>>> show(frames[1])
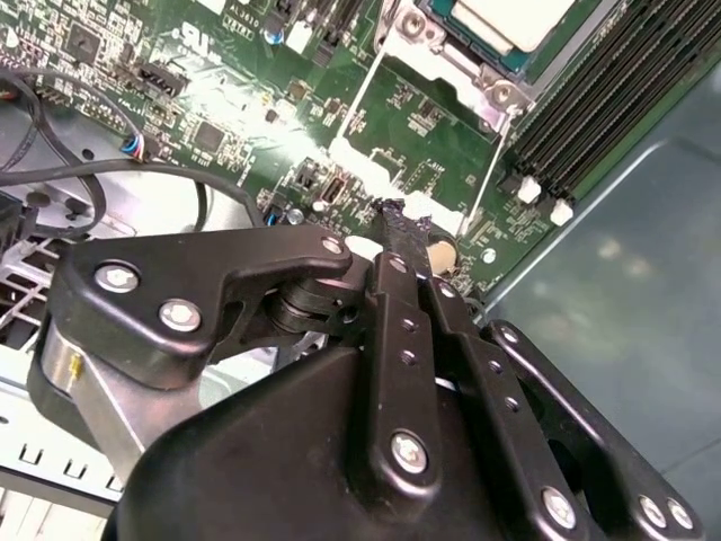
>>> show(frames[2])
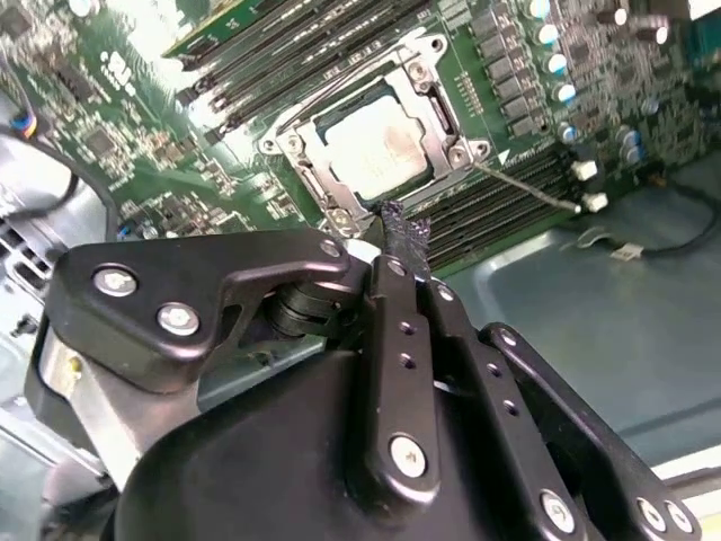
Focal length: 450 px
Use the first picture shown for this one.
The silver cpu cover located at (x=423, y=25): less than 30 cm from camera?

Yes.

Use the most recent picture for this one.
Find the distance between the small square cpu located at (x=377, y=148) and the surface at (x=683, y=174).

16.1 cm.

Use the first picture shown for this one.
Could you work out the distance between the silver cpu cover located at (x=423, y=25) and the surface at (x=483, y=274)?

12.6 cm.

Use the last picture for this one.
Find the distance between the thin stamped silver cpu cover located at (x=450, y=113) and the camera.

21.4 cm.

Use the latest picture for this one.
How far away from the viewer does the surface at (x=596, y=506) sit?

8.2 cm.

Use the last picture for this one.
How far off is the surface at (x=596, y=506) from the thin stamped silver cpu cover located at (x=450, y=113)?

17.7 cm.

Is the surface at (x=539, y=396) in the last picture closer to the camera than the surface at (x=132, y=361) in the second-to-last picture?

No.

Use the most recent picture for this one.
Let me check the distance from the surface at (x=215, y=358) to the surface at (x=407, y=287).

4.9 cm.

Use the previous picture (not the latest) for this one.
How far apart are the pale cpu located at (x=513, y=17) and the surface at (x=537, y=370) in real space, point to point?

13.3 cm.

